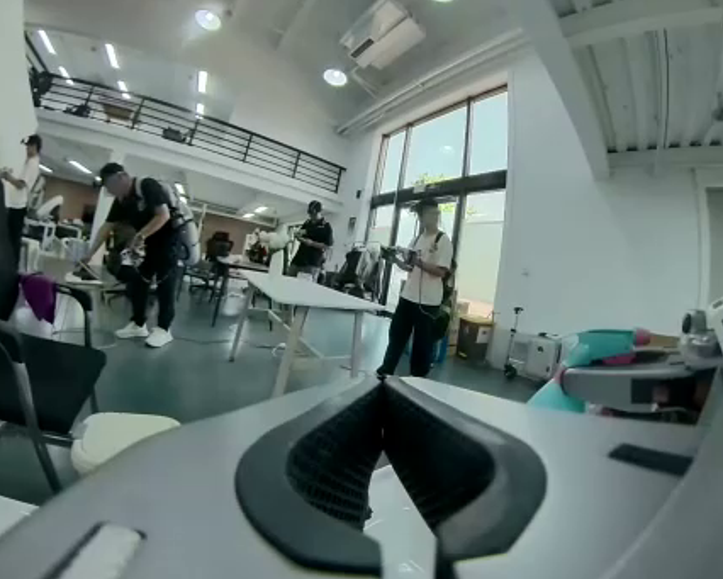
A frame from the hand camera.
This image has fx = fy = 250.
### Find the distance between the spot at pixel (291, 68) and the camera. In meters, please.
~4.509 meters

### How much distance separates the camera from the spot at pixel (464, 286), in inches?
~146.4 inches

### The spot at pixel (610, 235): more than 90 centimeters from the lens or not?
yep

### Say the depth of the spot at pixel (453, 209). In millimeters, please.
~3929 millimeters

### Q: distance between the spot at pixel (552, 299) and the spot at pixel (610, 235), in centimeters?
~95.3 centimeters

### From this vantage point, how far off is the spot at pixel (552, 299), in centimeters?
~250.0 centimeters

